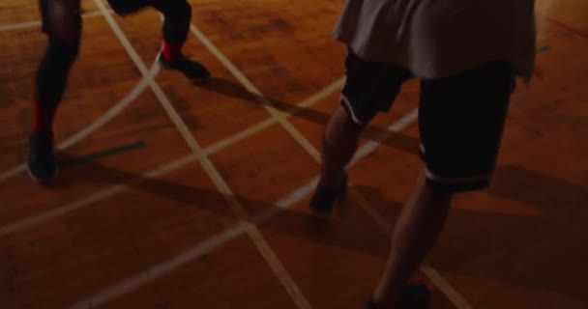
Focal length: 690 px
(1) The black sneaker at (186,68) is how far from the camera?
Solution: The black sneaker at (186,68) sits about 3.4 m away.
(2) what is distance of the spot at pixel (376,3) to the camera
Solution: Its depth is about 2.0 m.
(3) Distance between the black sneaker at (186,68) and the spot at pixel (535,101) please
Solution: Best guess: 1.7 m.
(4) Tell me the distance from the camera to the spot at pixel (184,71).
Solution: Depth: 3.4 m.
